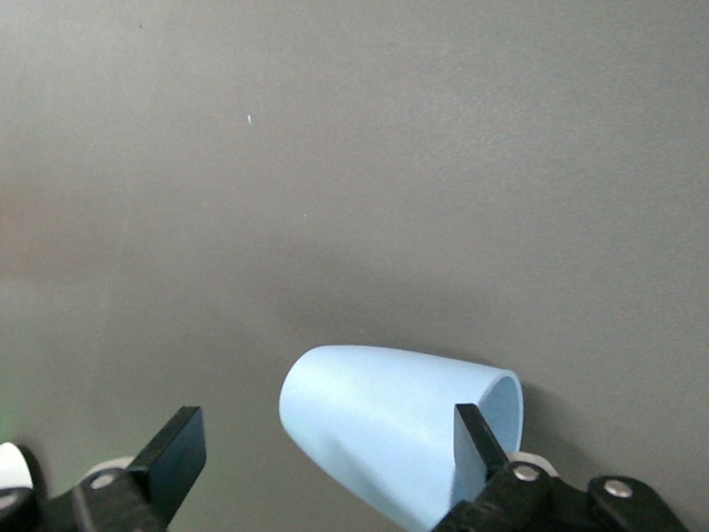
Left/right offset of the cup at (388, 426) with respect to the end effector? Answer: Right 2.2 centimeters
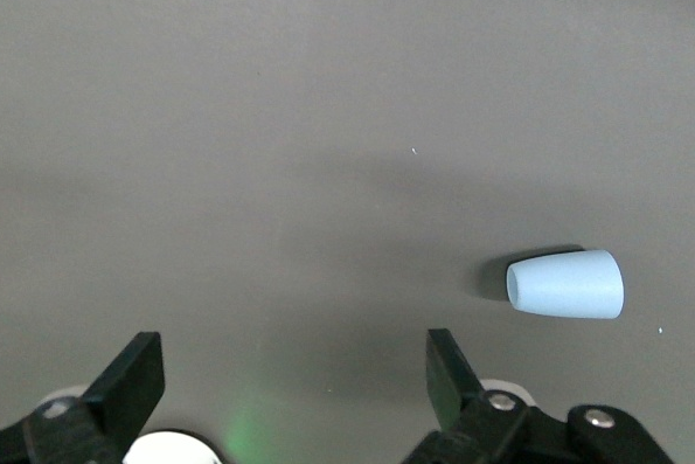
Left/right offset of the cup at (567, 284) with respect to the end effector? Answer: Right 27.5 centimeters
